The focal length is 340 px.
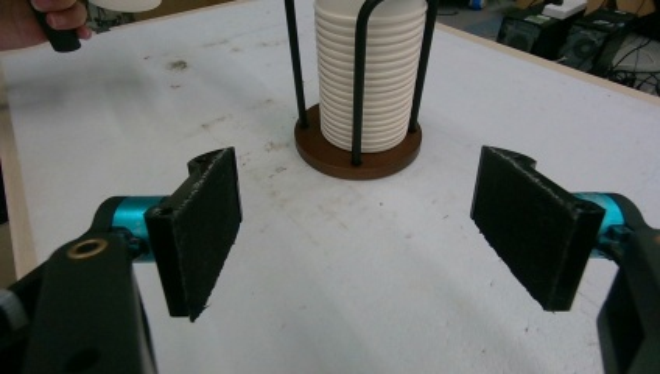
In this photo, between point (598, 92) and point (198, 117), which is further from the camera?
point (598, 92)

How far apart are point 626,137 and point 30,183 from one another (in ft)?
1.616

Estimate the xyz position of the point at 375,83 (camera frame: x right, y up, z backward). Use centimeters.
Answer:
(3.1, 6.8, -22.3)

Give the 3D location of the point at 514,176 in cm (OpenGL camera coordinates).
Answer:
(4.9, 0.3, -8.8)

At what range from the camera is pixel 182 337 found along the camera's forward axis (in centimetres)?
17.3

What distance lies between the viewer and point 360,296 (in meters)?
0.188

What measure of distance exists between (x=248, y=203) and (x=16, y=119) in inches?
10.61

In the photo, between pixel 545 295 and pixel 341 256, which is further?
pixel 341 256

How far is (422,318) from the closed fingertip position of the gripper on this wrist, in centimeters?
10.1

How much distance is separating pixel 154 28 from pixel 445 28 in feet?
1.400

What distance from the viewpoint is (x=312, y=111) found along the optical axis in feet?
1.001

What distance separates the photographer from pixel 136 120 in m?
0.318

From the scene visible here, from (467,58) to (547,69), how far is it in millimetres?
89

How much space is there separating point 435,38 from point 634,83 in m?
1.643

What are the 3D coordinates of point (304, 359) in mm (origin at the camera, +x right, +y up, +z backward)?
(-12, -84, -165)

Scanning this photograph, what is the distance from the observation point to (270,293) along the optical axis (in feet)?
0.624

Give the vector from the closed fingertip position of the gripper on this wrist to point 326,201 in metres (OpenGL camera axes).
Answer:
(-0.011, -0.004, -0.129)

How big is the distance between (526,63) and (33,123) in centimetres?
53.1

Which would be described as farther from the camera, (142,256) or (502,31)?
(502,31)

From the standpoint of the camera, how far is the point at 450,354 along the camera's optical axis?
0.166 metres

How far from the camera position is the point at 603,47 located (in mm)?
1412

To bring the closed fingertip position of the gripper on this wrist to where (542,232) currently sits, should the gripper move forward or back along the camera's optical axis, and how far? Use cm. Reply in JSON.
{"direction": "back", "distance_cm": 3.4}

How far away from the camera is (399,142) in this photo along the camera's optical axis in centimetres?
26.8

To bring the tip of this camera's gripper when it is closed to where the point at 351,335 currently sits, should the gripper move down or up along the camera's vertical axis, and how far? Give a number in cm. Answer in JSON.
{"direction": "down", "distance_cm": 7.0}

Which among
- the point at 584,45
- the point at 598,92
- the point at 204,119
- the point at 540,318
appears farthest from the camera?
the point at 584,45

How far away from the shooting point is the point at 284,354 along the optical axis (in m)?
0.166

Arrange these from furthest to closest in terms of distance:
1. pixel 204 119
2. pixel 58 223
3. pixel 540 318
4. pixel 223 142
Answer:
pixel 204 119
pixel 223 142
pixel 58 223
pixel 540 318
